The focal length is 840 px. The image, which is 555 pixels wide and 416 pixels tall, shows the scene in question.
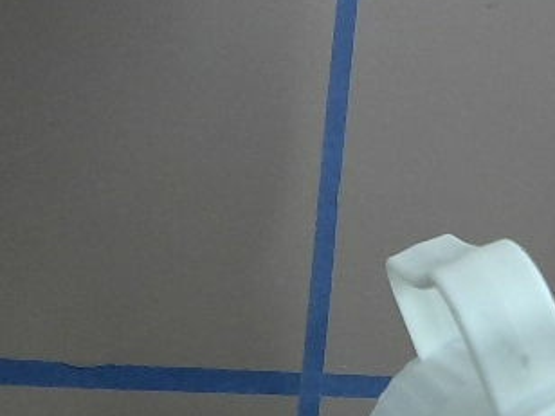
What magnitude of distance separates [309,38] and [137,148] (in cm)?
9.0

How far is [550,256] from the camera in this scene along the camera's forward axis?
406mm

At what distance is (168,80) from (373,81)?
0.093m

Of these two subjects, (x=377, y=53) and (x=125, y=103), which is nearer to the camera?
(x=125, y=103)

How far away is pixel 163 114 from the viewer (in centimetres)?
35.9

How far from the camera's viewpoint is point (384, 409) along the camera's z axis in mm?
225

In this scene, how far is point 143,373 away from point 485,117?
0.194 metres

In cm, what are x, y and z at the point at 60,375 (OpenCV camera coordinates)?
(-8.4, 6.5, 34.8)

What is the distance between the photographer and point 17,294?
34.4 centimetres

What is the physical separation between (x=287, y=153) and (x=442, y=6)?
106 millimetres

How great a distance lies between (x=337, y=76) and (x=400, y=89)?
0.103 ft

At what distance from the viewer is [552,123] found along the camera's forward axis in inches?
16.02

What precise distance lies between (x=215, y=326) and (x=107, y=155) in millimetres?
84

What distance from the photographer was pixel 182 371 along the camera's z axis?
14.15 inches

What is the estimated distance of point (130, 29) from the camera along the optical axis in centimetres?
35.5

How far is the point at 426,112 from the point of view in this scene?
389 millimetres

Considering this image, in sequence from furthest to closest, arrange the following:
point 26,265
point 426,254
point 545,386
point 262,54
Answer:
point 262,54
point 26,265
point 426,254
point 545,386

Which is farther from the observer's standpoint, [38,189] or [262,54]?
[262,54]

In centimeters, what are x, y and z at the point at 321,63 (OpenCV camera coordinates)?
(2.0, -6.5, 37.6)

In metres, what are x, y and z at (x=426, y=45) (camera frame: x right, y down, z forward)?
(0.070, -0.077, 0.390)

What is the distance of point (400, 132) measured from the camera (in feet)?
1.266

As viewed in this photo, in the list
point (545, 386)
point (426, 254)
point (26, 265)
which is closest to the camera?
point (545, 386)

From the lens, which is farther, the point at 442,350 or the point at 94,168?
the point at 94,168
